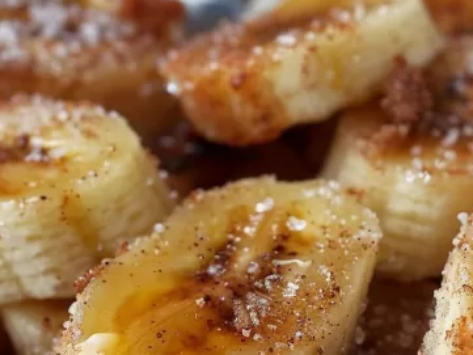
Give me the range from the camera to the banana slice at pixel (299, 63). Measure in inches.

7

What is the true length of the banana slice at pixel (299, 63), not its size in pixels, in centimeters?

4

